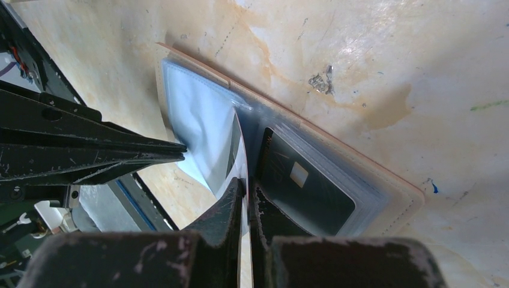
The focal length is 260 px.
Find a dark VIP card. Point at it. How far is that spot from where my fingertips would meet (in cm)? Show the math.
Where the fingertips would meet: pixel (247, 181), depth ~ 14.9 cm
Dark VIP card: pixel (313, 201), depth ~ 11.9 cm
Forward = object depth - fingertip depth = 11.9 - 14.9 = -3.0 cm
Right of the fingertips ~ 3.1 cm
Down from the fingertips ~ 0.5 cm
Straight-line distance = sqrt(forward**2 + right**2 + down**2) = sqrt((-3.0)**2 + 3.1**2 + 0.5**2) = 4.3 cm
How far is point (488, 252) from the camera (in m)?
0.093
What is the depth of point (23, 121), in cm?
13.7
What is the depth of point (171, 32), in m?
0.153
